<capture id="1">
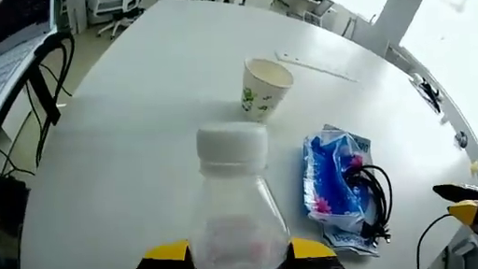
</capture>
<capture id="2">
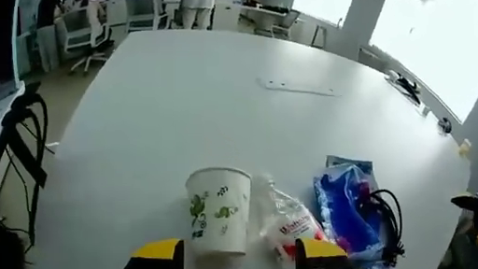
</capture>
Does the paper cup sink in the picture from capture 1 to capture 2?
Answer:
Yes
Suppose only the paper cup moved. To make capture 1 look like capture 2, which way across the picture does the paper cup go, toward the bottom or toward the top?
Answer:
Toward the bottom
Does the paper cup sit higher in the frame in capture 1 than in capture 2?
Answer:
Yes
